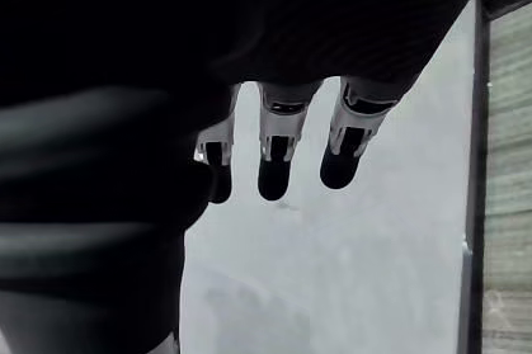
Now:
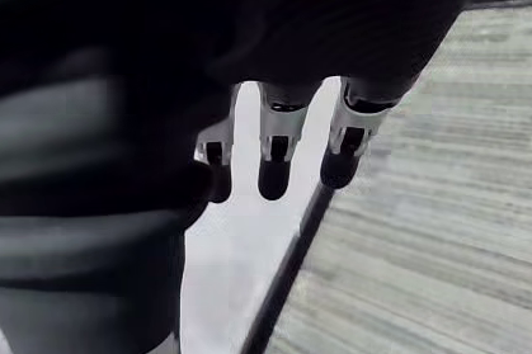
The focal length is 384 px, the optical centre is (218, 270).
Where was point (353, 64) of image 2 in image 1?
on the gripper
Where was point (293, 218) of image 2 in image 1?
[458, 236]
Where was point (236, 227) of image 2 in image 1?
[413, 253]
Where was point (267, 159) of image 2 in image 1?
on the gripper
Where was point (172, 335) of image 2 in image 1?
on the gripper
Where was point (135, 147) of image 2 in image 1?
on the gripper
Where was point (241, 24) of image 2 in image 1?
on the gripper
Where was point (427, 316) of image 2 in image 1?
out of view
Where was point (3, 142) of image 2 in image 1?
on the gripper
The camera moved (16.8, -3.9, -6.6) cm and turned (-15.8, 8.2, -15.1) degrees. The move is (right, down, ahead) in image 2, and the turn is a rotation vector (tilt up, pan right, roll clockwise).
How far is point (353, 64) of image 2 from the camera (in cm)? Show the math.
Match in image 1: it moves with the camera, so can't triangulate
Estimated depth ≈ 7.1 cm
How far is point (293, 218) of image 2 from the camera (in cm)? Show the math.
Match in image 1: (458, 236)
Lens distortion: small
Without the rotation = (458, 236) rotated by (15.8, -8.2, 15.1) degrees = (409, 188)
Disparity in x = 409 - 293 = 116 px
Pixels from centre = 409 - 218 = 191 px
Depth = (focal length · move right - pixels from centre · move ahead) / disparity = (384 · 16.8 - 191 · (-6.6)) / 116 = (6451.2 - (-1260.6)) / 116 = 7711.8 / 116 = 66.5 cm
